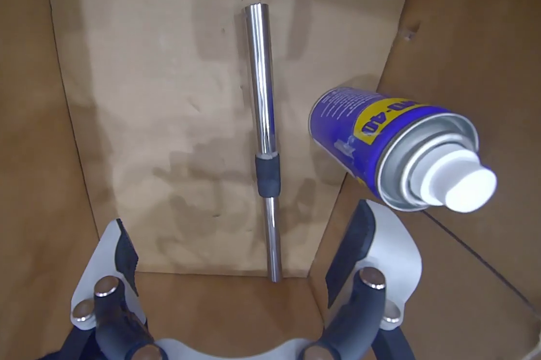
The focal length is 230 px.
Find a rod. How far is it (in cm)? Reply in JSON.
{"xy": [256, 13], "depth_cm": 12.5}
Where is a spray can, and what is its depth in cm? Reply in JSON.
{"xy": [413, 153], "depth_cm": 8.5}
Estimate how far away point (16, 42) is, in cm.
11.0
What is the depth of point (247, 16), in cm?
12.8
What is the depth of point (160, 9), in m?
0.132
